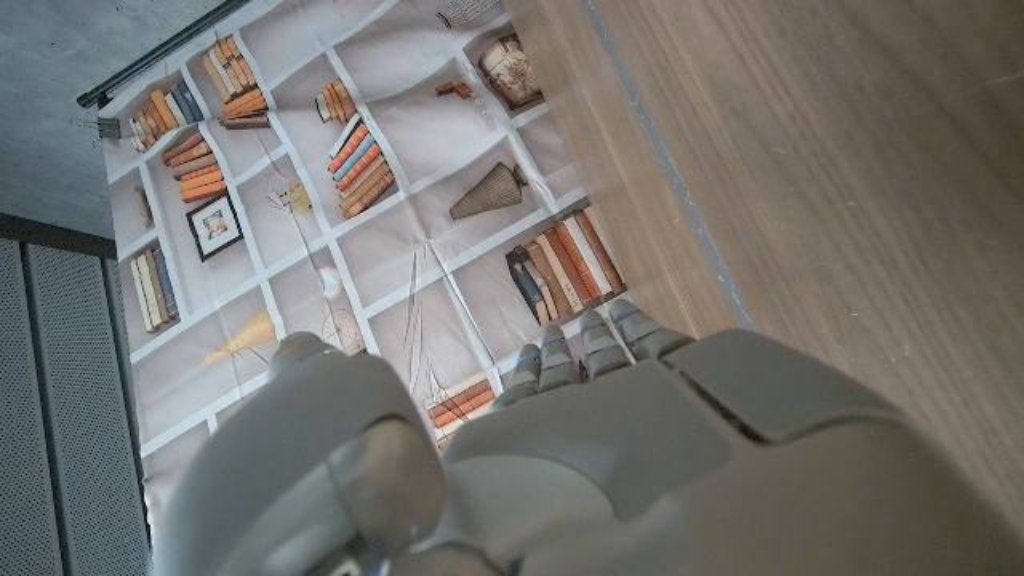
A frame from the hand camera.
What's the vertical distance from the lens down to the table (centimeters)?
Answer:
14.3 centimeters
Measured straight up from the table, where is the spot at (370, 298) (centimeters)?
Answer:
38.4 centimeters
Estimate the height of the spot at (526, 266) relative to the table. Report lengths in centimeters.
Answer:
13.0 centimeters
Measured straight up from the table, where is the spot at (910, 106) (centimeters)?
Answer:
0.0 centimeters
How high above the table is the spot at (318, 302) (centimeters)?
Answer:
47.3 centimeters
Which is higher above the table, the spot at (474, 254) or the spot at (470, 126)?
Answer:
the spot at (474, 254)
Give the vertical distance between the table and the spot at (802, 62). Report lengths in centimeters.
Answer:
0.0 centimeters
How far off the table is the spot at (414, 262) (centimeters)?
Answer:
29.6 centimeters
